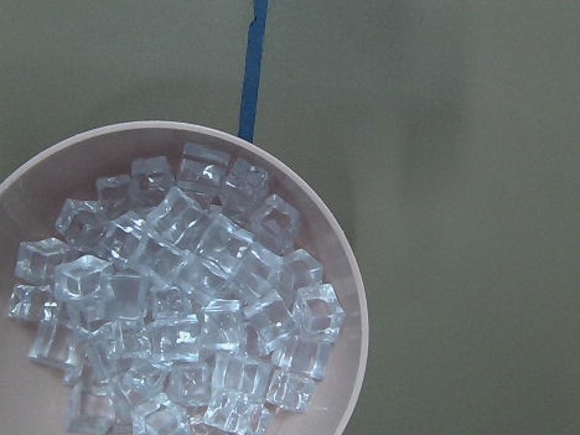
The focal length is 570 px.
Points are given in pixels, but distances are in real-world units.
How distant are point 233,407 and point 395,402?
0.116 m

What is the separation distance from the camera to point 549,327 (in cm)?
37.4

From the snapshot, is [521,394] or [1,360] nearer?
[1,360]

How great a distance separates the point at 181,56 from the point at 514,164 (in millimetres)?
222

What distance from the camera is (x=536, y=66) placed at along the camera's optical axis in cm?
36.5

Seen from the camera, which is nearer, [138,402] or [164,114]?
[138,402]

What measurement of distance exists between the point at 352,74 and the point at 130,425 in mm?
248

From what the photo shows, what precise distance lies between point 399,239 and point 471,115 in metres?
0.091

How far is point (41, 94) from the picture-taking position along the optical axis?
0.357m

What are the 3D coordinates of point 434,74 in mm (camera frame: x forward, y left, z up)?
(363, -91, 90)

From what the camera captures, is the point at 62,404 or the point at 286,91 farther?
the point at 286,91

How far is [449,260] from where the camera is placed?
37.0cm

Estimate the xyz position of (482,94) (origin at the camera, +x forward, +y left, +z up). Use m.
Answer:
(0.365, -0.122, 0.078)

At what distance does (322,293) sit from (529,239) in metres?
0.151

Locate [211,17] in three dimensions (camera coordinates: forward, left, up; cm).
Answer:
(35.8, 4.9, 12.5)

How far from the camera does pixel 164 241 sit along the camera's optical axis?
1.006 feet

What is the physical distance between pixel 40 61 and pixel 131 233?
13.4 centimetres

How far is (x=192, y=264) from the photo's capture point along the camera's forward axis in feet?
1.009

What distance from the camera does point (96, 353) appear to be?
0.319 metres

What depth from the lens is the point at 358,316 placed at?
0.279 m

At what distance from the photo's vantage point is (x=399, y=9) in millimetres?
360

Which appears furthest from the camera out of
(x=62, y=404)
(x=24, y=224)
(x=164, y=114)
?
(x=164, y=114)

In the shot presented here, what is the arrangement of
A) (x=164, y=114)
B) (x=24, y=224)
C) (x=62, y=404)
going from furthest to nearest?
1. (x=164, y=114)
2. (x=62, y=404)
3. (x=24, y=224)
